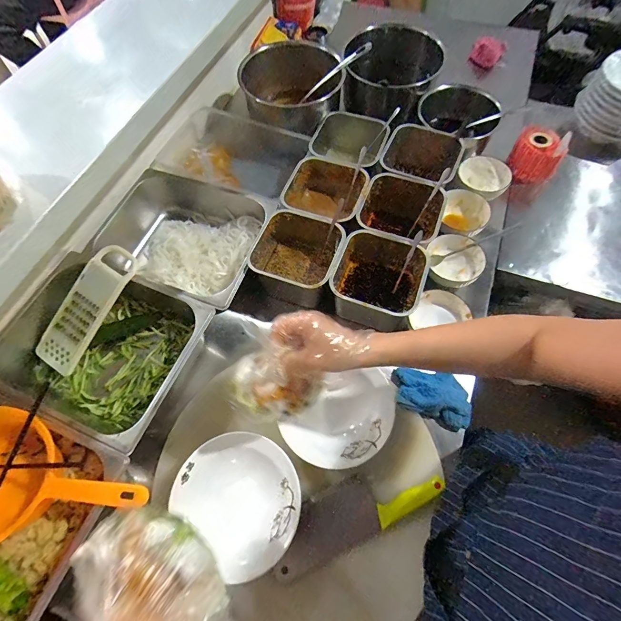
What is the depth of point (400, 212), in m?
0.674
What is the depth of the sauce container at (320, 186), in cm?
75.6
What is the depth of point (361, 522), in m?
0.510
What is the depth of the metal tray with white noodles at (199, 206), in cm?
72.6
